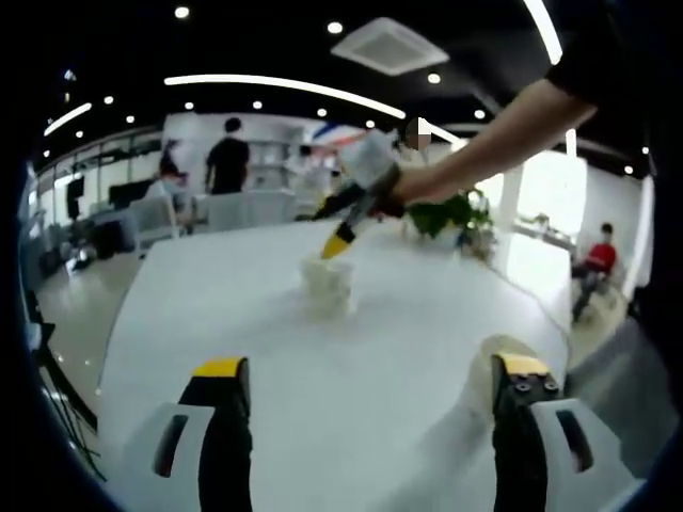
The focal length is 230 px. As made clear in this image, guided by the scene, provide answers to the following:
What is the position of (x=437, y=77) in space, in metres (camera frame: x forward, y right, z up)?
(2.114, 0.936, 2.404)

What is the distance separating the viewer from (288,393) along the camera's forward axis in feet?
0.788

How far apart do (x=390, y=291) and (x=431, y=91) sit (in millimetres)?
4300

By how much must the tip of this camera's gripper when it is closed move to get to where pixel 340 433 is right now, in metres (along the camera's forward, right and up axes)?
(0.072, -0.024, -0.137)

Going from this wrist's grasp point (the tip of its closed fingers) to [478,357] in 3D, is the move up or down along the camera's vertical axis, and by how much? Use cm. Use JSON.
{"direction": "down", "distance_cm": 4.7}

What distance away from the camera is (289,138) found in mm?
4459

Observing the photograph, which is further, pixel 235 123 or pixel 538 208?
pixel 538 208

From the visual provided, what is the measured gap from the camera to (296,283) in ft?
1.708

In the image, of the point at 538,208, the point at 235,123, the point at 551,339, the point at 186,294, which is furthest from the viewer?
the point at 538,208

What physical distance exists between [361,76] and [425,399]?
4345 millimetres

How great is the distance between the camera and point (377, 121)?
5426mm

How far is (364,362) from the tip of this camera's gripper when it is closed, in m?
0.210

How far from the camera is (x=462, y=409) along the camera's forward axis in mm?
230

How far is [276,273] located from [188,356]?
0.334 metres

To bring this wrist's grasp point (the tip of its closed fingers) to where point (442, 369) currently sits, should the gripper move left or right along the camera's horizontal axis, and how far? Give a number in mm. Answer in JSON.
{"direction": "right", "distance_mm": 119}

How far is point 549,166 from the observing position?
11.558ft

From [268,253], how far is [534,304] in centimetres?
82.2

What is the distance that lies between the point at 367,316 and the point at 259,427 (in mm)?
284

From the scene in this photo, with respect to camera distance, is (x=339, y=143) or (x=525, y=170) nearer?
(x=525, y=170)

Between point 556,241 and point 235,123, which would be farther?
point 556,241

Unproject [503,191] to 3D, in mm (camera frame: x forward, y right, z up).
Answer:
(4576, 3341, 1712)

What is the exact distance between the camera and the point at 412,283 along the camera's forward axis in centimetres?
58.5

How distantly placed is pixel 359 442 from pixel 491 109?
4.996 m

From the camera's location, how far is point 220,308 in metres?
0.377

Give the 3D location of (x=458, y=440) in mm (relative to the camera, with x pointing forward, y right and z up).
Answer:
(186, 108, -205)

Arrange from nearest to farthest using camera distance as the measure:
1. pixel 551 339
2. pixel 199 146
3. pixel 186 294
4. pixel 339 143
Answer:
pixel 551 339, pixel 186 294, pixel 199 146, pixel 339 143

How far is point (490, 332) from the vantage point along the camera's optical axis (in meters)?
0.390
